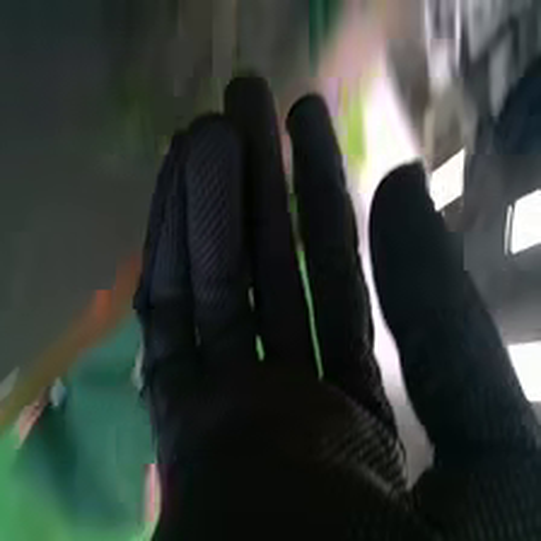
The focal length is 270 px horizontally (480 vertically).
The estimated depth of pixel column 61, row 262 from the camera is 0.25 meters.
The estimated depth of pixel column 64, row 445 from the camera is 0.70 meters.
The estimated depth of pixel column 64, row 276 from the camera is 0.26 meters.
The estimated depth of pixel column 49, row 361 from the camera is 0.32 meters.
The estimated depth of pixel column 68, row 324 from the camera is 0.31 meters.
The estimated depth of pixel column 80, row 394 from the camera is 0.72 meters.
